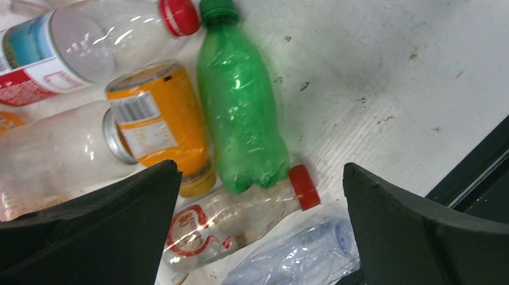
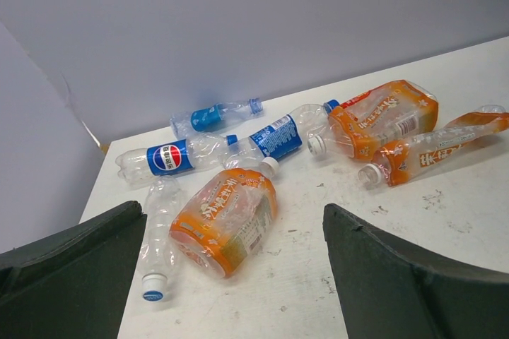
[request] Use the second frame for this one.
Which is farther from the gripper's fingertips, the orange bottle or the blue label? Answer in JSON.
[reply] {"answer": "blue label"}
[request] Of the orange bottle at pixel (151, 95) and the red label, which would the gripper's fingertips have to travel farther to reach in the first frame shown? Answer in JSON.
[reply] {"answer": "red label"}
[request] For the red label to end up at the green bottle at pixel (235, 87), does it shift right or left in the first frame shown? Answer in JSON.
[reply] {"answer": "right"}
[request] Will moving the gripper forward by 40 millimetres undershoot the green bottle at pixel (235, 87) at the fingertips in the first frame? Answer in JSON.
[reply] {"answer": true}
